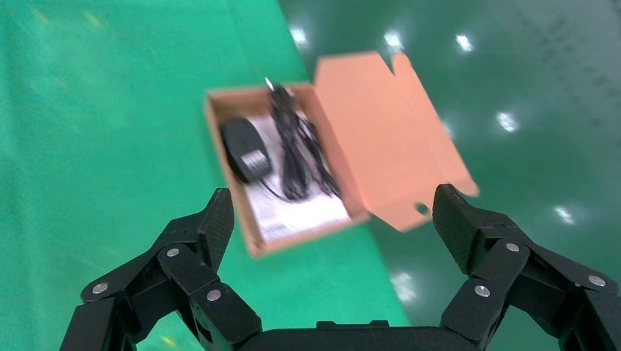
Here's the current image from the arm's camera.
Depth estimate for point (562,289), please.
approximately 89 mm
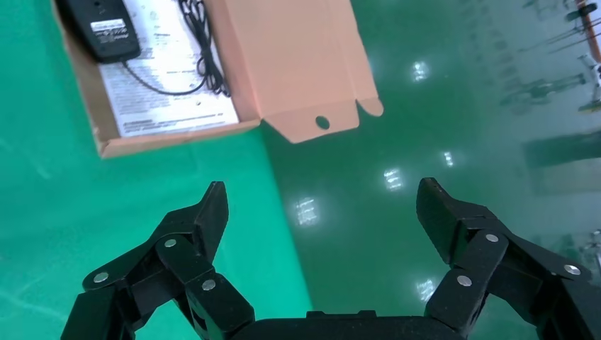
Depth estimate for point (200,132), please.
approximately 346 mm
